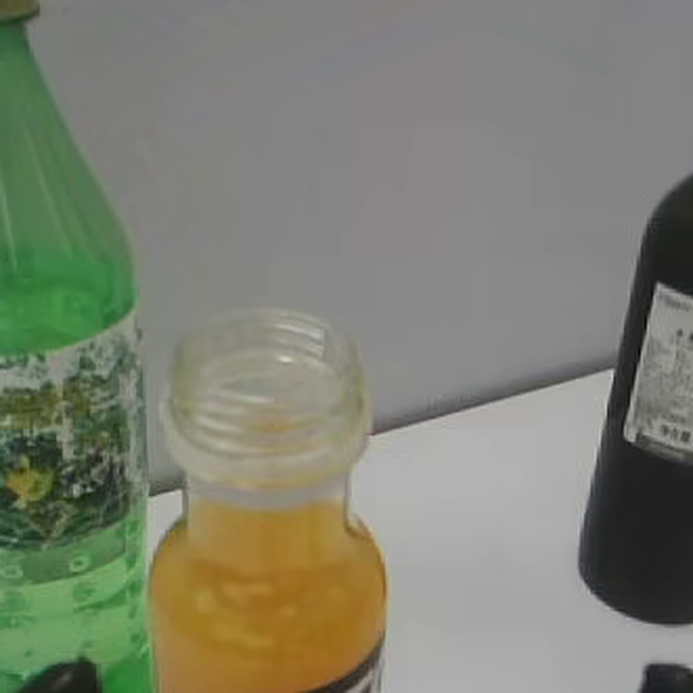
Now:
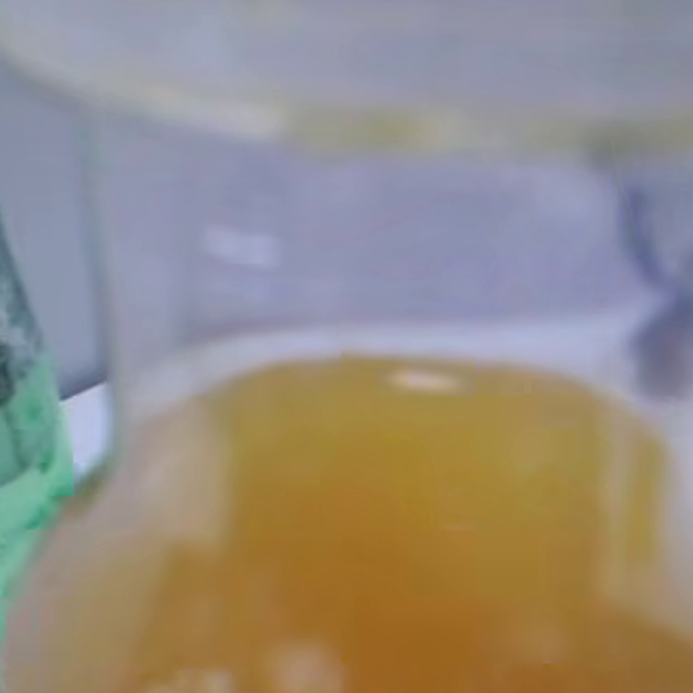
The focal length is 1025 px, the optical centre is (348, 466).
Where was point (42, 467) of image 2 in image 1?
[129, 564]
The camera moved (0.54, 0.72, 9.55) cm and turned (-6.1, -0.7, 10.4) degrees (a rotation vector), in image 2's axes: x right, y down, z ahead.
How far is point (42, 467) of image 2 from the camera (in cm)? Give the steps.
In image 1: (129, 564)
Lens distortion: small
Without the rotation = (129, 564) rotated by (6.1, 0.7, -10.4) degrees = (155, 491)
Shift in x = 155 - 42 = 113 px
Pixels from centre = 155 - 348 = -193 px
Depth = (focal length · move right - pixels from centre · move ahead) / shift = (1025 · 0.54 - (-193) · 9.55) / 113 = (553.5 - (-1843.15)) / 113 = 2396.65 / 113 = 21.2 cm
